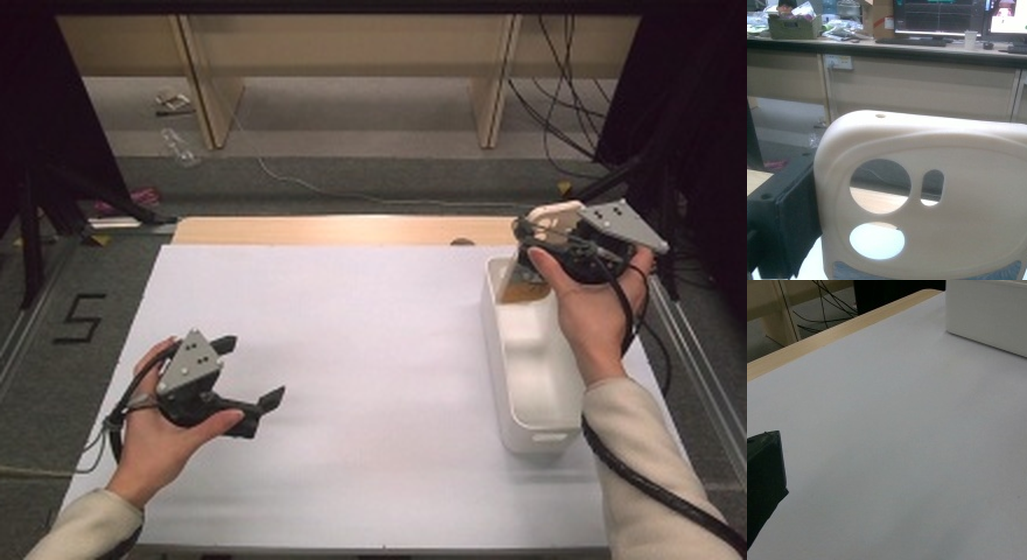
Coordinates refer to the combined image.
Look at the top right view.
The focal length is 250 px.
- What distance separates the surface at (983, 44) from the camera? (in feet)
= 4.8
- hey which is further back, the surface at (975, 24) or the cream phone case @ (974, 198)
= surface at (975, 24)
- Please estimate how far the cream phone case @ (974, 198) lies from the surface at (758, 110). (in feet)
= 9.5
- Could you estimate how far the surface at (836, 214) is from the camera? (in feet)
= 0.3
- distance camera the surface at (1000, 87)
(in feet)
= 4.5
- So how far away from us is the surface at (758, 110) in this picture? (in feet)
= 8.7
